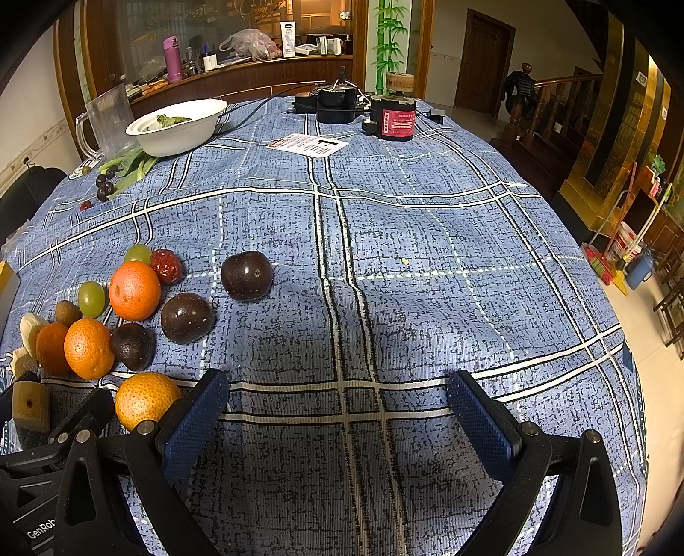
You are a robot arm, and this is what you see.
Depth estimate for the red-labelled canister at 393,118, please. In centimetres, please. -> 25.6 cm
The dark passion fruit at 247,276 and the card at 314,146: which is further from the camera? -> the card
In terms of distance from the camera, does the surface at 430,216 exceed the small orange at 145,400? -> yes
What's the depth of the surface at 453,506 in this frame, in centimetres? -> 7.3 cm
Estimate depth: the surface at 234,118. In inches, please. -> 13.9 in
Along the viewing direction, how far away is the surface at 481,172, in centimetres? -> 20.7 cm
